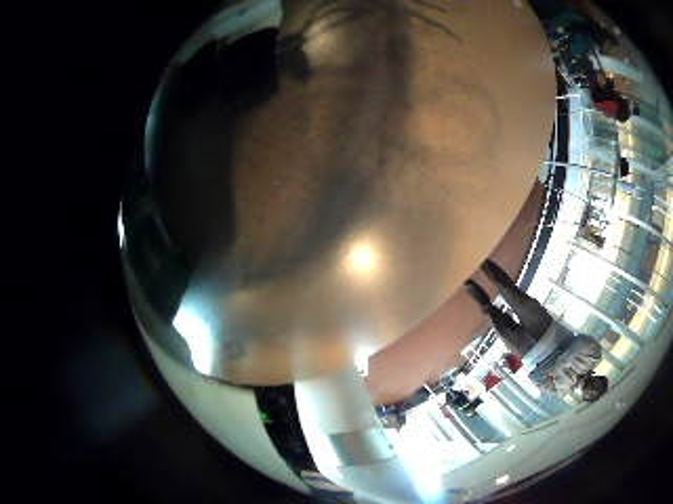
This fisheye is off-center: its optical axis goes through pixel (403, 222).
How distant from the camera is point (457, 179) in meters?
0.06

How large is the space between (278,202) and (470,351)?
4.17m

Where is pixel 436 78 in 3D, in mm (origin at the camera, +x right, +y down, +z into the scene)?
(12, -52, 44)

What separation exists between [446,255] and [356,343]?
6.5 centimetres

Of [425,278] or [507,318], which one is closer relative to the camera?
[425,278]

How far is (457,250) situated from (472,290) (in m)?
1.33

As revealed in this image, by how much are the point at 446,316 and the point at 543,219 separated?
204.3 cm

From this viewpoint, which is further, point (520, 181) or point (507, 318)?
point (507, 318)

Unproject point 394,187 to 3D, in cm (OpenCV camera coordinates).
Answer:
(-0.3, -1.1, 5.1)

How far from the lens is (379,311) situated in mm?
65

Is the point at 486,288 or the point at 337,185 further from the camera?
the point at 486,288

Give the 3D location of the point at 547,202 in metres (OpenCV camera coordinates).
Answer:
(2.210, -0.296, 1.871)

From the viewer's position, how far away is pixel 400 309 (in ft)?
0.23

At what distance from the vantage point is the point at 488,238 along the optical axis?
8.3cm

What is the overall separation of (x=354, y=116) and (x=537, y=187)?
256.1cm

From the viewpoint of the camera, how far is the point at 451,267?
0.250 feet

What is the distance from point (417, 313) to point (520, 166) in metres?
0.10

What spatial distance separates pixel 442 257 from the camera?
7.1 centimetres

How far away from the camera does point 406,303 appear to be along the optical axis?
0.07 meters

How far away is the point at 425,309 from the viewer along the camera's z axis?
0.08m

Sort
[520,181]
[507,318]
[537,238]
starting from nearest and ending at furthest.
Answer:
[520,181] < [507,318] < [537,238]

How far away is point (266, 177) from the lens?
1.32 inches

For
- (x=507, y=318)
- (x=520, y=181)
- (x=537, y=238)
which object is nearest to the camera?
(x=520, y=181)
